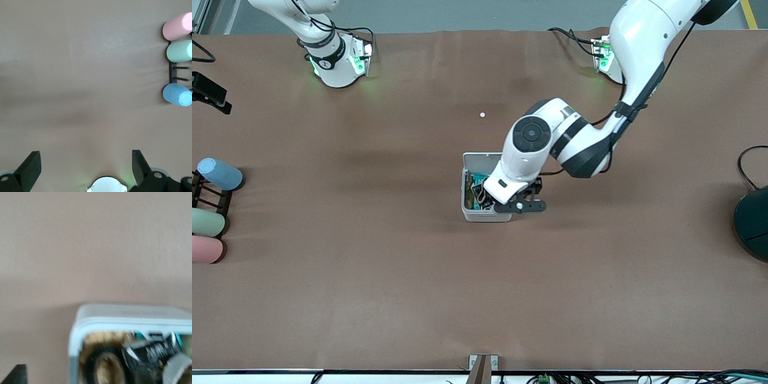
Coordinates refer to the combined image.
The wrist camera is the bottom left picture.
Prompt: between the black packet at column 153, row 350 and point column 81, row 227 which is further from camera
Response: point column 81, row 227

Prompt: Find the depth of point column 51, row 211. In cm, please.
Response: about 27.5 centimeters

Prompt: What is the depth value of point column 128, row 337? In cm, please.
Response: about 18.8 centimeters

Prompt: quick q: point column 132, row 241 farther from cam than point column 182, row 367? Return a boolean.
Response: true

